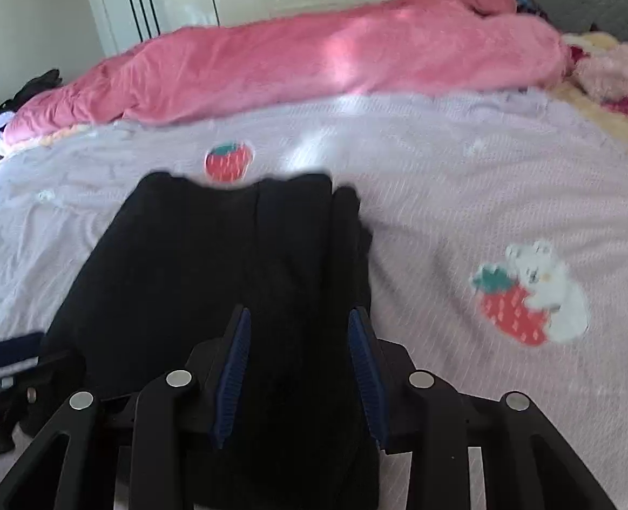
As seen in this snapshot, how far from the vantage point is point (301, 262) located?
18.2 centimetres

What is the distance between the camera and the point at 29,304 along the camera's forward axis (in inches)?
9.60

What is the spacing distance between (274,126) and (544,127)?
361 mm

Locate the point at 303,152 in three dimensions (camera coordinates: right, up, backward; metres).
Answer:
(-0.011, 0.109, -0.340)

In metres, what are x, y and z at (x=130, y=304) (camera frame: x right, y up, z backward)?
(-0.106, -0.030, -0.171)

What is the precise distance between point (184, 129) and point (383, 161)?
30.1 centimetres

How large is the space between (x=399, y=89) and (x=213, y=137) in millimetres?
262

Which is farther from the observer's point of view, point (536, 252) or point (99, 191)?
point (99, 191)

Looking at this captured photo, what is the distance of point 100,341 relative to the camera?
0.492 ft

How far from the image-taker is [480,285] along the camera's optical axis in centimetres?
20.6

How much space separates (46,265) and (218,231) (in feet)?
0.793

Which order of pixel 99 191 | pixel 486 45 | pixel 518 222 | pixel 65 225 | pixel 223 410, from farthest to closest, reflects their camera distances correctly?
1. pixel 486 45
2. pixel 99 191
3. pixel 65 225
4. pixel 518 222
5. pixel 223 410

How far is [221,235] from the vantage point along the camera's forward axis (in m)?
0.212

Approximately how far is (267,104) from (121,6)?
3.301 metres

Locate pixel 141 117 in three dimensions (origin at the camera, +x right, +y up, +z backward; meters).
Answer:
(-0.299, 0.236, -0.483)

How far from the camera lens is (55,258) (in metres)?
0.286

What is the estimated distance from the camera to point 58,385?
0.391ft

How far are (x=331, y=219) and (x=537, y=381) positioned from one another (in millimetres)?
163

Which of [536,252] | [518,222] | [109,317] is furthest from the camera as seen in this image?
[518,222]

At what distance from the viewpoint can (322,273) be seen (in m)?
0.178

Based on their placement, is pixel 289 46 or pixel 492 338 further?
pixel 289 46

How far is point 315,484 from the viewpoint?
4.36 inches

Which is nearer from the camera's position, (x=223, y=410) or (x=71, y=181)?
(x=223, y=410)
